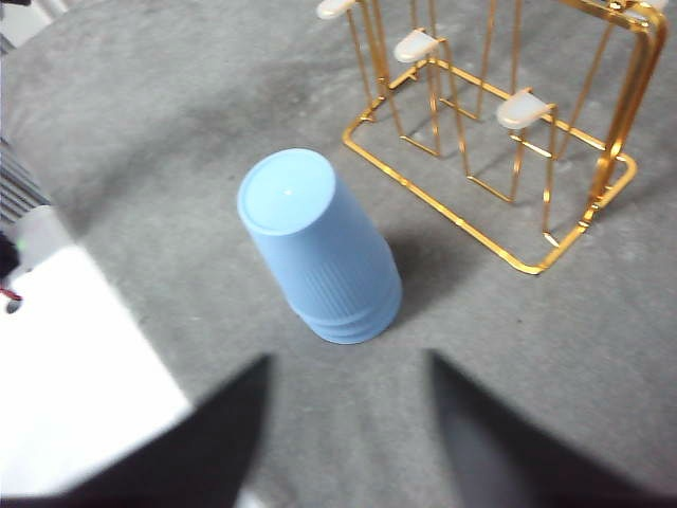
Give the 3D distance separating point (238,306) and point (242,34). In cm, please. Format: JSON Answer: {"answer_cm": 36.5}
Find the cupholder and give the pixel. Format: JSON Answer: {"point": [624, 95]}
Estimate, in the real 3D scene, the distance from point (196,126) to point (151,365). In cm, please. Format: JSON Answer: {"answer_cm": 26.7}
